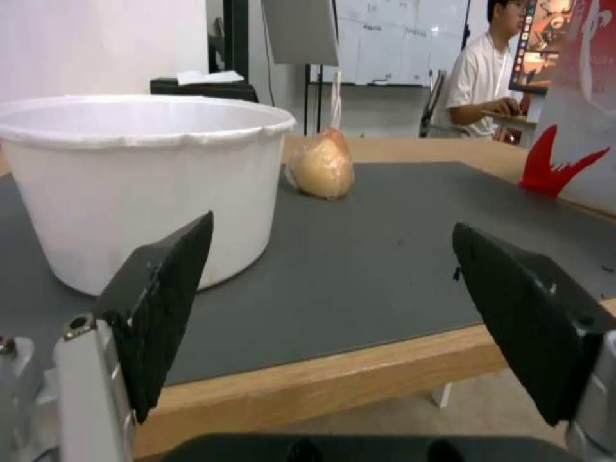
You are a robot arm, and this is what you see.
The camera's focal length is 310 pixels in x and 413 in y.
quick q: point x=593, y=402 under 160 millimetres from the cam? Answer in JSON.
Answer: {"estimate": true}
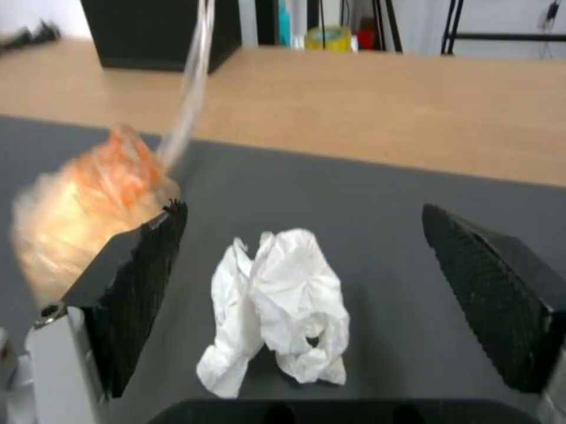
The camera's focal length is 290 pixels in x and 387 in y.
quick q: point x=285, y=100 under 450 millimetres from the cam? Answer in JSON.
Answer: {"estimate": true}
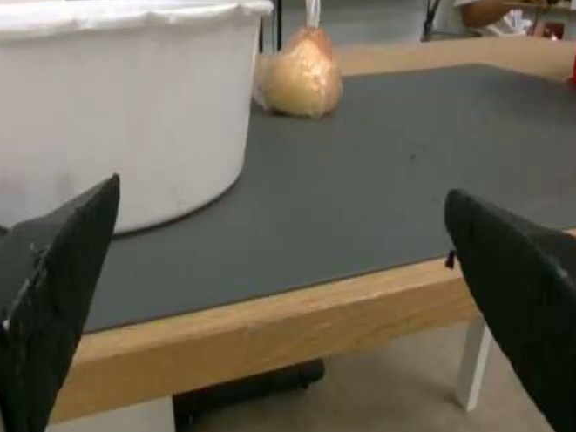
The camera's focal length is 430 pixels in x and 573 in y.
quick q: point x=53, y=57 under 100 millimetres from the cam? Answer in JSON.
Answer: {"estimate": false}
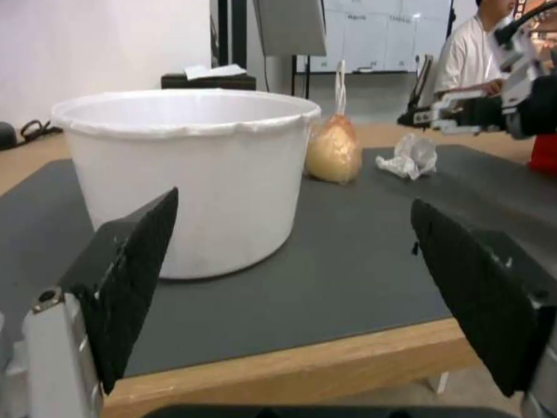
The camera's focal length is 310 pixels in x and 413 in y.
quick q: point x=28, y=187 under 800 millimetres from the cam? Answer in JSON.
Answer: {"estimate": true}
